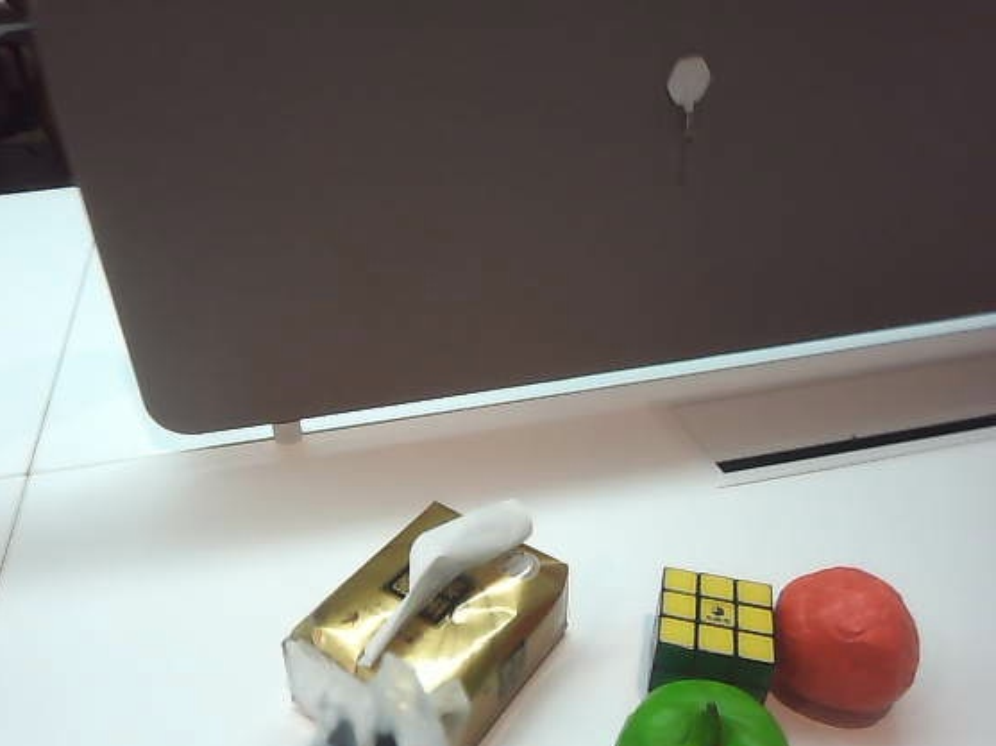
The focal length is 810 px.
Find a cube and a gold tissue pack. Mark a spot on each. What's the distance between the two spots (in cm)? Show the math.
Cube: at (716, 618), depth ≈ 42.4 cm
Gold tissue pack: at (489, 627), depth ≈ 42.3 cm
Offset across the image ≈ 11.8 cm
Depth offset = 42.4 − 42.3 = 0.1 cm
Straight-line distance = √(offset across the image² + depth offset²) = √(11.8² + 0.1²) = 11.8 cm
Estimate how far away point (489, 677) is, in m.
0.41
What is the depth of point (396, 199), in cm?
56.3
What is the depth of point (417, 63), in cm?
51.6
